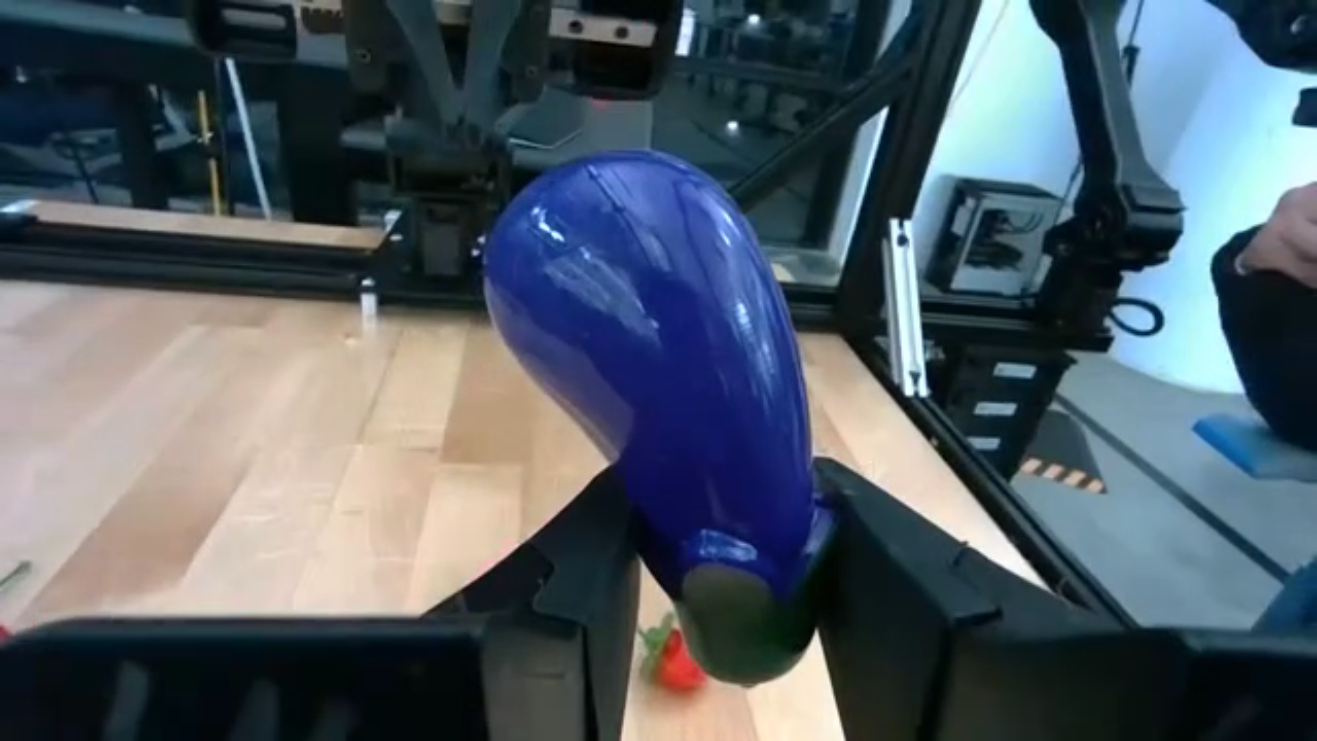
Would the glossy purple toy eggplant need a longer hook than the strawberry near (669,667) to pull it in to the camera? Answer in JSON.
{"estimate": "no"}
Does a band rising from the image's bottom edge touch the strawberry near (669,667) before it touches the glossy purple toy eggplant? Answer in JSON.
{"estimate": "yes"}
If the glossy purple toy eggplant and the strawberry near (669,667) were lined up directly in front of the lens without changing how far each is from it, which would be at least partly hidden, the strawberry near (669,667) or the glossy purple toy eggplant? Answer in JSON.
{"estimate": "the strawberry"}
